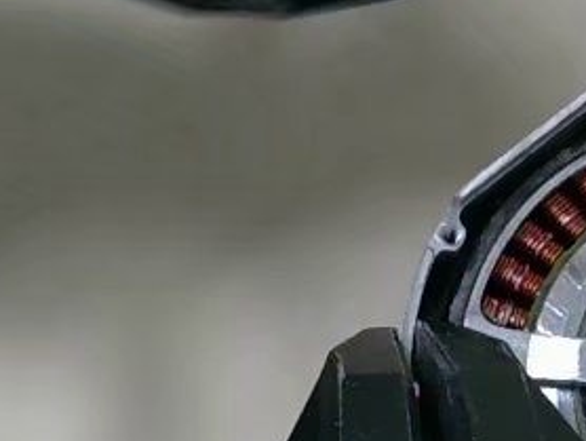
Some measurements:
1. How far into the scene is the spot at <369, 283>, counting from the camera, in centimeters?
About 14.5 cm.
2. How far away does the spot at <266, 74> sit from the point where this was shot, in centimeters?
About 16.2 cm.
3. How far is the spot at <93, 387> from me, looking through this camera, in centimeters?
About 14.5 cm.
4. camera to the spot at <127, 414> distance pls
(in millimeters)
About 142 mm.
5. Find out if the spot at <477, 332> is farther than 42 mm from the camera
Yes.
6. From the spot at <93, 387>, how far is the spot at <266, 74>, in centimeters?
About 6.7 cm.
